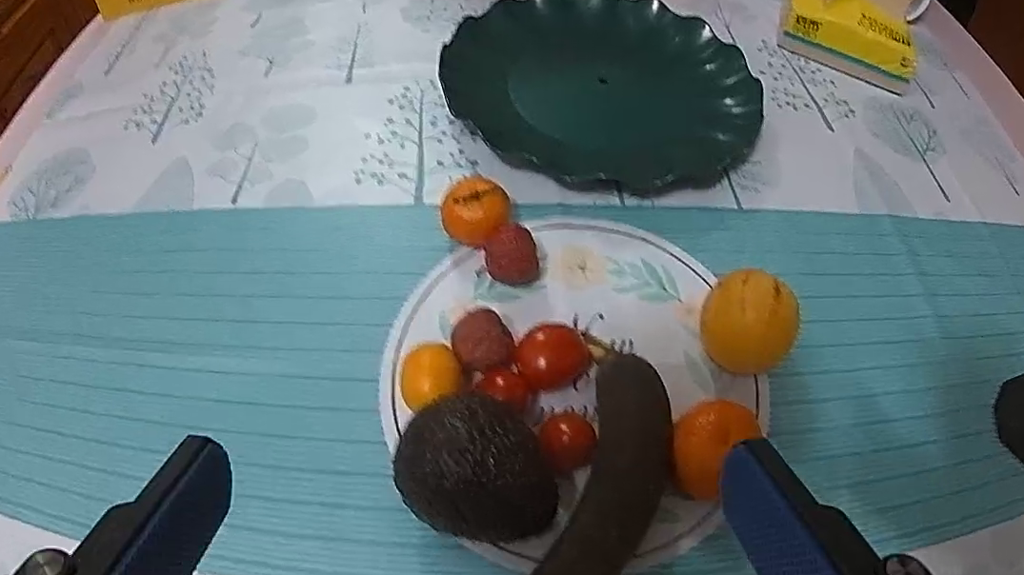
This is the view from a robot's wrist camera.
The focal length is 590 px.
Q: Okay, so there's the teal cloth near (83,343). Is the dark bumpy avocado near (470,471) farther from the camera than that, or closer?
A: closer
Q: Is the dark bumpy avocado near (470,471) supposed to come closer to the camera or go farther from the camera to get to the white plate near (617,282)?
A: farther
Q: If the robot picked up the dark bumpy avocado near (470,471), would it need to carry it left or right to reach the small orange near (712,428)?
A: right
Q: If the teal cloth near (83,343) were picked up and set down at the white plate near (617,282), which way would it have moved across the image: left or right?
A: right
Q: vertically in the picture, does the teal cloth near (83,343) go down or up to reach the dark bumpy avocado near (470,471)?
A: down
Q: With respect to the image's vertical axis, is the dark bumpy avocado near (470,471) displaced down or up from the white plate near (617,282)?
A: down
